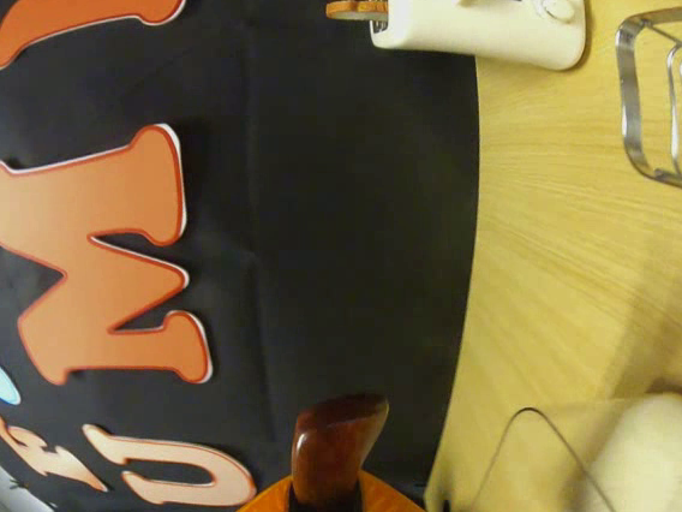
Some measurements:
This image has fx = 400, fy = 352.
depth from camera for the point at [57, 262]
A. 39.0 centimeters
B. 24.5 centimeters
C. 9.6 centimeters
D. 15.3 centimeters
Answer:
A. 39.0 centimeters
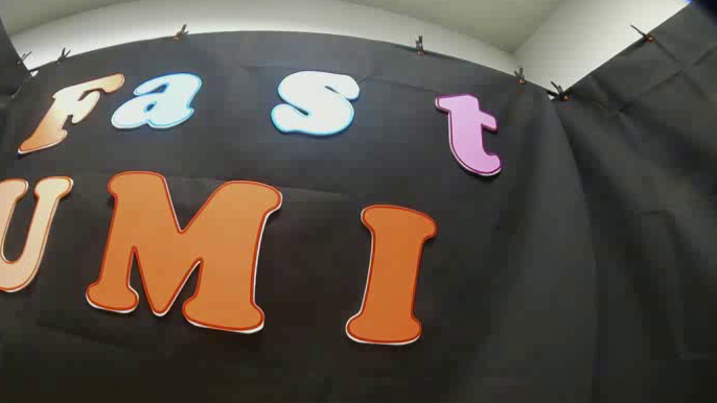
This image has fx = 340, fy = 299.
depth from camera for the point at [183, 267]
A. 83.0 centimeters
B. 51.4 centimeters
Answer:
B. 51.4 centimeters
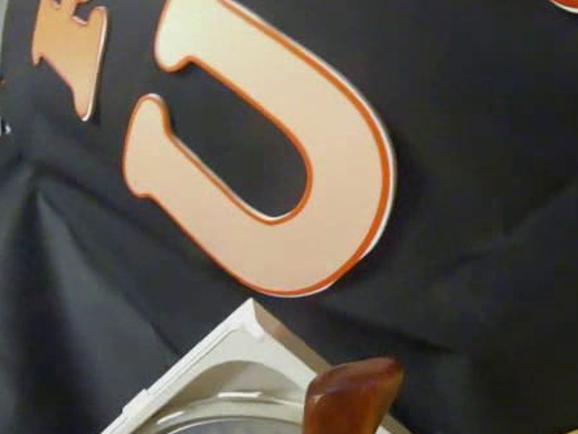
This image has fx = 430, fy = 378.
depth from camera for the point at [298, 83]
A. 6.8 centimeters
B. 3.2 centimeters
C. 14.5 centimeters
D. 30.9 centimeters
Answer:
D. 30.9 centimeters
